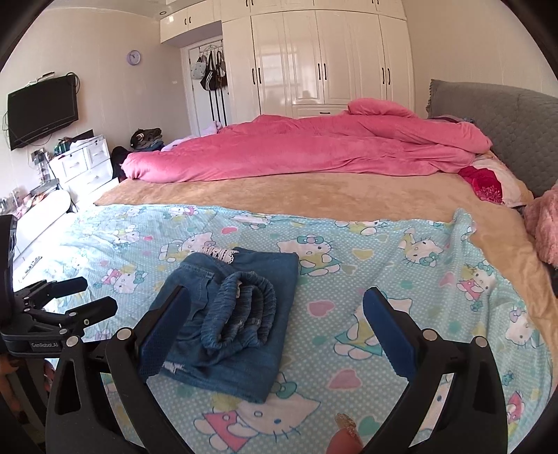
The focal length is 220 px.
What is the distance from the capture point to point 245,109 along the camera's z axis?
2.38m

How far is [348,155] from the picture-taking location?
28.51 inches

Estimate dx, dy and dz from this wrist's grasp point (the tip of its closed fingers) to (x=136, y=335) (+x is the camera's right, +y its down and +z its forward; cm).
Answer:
(-5.5, 0.4, -6.7)

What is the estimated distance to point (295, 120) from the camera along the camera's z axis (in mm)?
1059

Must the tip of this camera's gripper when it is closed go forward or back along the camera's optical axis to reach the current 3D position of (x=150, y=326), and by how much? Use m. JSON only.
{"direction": "back", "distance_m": 0.060}

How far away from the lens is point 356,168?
71.9cm

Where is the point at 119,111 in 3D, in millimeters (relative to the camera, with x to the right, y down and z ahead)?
(-1732, -1301, 1609)

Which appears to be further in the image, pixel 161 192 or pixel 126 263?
pixel 161 192

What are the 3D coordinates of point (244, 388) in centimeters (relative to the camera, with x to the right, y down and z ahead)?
(-3.1, 15.5, 16.7)

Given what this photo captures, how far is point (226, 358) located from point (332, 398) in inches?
4.73

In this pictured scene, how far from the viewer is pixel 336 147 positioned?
72.5 cm

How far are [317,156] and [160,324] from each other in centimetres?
74.0

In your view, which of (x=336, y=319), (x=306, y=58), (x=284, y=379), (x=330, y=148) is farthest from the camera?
(x=306, y=58)

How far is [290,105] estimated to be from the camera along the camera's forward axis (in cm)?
229.5

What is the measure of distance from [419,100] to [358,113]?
1.99 metres

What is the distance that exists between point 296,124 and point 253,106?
1.69 meters

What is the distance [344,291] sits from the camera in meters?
0.29

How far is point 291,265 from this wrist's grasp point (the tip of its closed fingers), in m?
0.20

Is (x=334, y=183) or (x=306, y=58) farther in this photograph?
(x=306, y=58)

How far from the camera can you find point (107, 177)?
139.0 centimetres

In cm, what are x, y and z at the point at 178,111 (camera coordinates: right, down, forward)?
(-151.6, -182.6, 267.4)

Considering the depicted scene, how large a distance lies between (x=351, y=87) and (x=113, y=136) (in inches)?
108.00

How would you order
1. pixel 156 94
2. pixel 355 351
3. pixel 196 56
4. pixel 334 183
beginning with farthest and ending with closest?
pixel 196 56, pixel 156 94, pixel 334 183, pixel 355 351

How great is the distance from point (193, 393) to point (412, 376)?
22.8cm

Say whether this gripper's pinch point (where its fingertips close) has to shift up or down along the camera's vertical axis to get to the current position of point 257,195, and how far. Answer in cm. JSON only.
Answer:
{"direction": "up", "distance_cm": 13.5}

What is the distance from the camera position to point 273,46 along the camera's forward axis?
73.85 inches

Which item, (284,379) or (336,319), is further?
(336,319)
